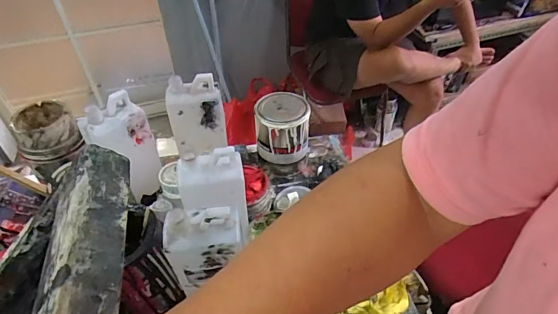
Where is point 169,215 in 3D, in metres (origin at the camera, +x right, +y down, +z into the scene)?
(-0.131, 0.070, 0.468)

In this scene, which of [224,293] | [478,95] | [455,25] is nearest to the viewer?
[224,293]

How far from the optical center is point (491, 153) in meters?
0.253

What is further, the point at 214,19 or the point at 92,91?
the point at 92,91

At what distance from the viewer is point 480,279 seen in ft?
2.051

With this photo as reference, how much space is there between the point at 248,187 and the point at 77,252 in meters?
0.480

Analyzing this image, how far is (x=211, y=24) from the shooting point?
208.5cm

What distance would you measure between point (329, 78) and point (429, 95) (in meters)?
0.445

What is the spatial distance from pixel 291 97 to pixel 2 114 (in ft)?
6.942

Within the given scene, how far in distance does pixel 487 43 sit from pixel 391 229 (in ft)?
6.907

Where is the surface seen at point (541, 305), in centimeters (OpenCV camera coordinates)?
(17.2, 9.8, 25.2)

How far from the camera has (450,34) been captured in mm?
1949

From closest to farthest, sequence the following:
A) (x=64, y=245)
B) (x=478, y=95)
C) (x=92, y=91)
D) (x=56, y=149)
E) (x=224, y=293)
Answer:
(x=224, y=293), (x=64, y=245), (x=478, y=95), (x=56, y=149), (x=92, y=91)

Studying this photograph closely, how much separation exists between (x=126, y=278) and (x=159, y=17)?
182.0 cm

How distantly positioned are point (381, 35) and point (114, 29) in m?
1.414

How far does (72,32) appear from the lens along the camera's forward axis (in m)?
2.068

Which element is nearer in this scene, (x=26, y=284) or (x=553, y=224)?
(x=553, y=224)

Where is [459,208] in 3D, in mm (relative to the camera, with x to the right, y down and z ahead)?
(131, 38, 283)

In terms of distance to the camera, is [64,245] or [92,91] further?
[92,91]

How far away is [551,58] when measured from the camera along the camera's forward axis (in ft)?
0.770

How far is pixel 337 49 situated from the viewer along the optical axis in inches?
64.05

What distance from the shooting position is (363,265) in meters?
0.255

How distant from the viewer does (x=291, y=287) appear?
8.76 inches
